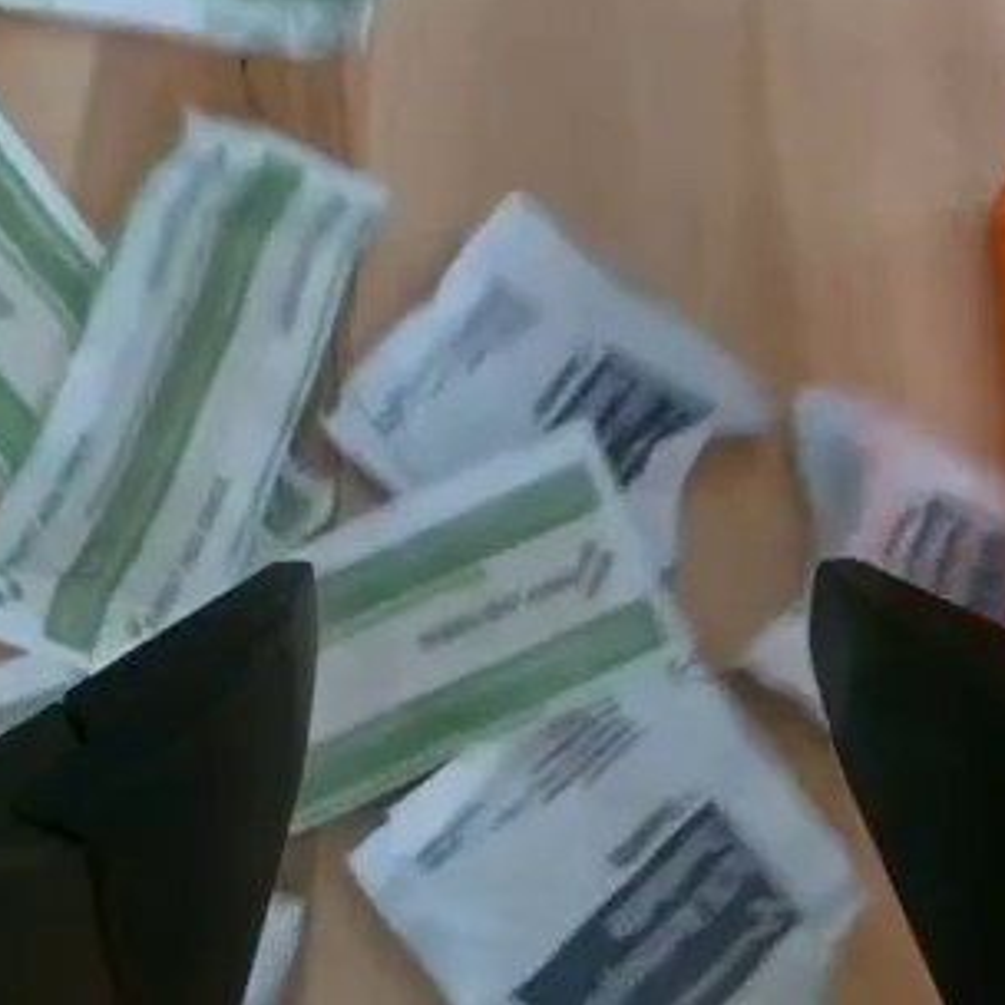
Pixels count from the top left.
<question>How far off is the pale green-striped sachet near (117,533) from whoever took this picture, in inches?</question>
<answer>5.6 in.</answer>
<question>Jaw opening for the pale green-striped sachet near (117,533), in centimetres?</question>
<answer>3.3 cm.</answer>
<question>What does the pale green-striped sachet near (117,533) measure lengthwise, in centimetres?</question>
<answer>8.3 cm.</answer>
